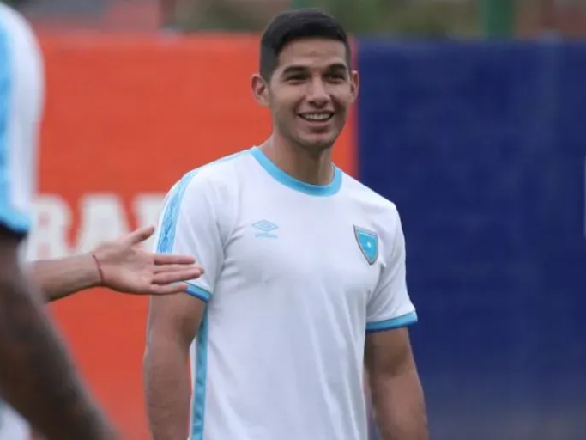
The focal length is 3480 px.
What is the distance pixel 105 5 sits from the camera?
6322 cm

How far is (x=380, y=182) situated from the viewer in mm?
20537

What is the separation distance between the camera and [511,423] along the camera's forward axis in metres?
21.0

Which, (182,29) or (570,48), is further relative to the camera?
(182,29)

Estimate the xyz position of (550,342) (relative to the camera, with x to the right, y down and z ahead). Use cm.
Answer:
(157, 74, 2120)

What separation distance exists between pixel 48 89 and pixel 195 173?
9.69 metres

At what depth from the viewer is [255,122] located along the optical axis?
19843 millimetres

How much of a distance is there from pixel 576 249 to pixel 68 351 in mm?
16061

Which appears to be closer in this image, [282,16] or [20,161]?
[20,161]

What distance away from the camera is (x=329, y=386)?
30.3ft

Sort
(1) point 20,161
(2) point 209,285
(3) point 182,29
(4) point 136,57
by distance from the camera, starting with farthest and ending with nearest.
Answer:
(3) point 182,29, (4) point 136,57, (2) point 209,285, (1) point 20,161

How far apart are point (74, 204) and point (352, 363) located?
1008cm

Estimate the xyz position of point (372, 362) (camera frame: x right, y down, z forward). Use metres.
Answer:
(0.23, 0.40, 9.88)

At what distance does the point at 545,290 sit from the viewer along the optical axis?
21.1 m

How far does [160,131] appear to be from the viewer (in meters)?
19.6

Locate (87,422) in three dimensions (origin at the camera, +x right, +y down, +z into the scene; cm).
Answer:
(-31, 31, 529)

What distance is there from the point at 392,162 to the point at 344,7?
38910mm

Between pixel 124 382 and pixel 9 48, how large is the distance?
1456 cm

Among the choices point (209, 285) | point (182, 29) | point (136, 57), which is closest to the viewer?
point (209, 285)

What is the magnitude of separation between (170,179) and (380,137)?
5.02ft

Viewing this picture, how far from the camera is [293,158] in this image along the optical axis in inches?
384

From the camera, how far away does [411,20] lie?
219ft

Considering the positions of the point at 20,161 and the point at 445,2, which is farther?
the point at 445,2
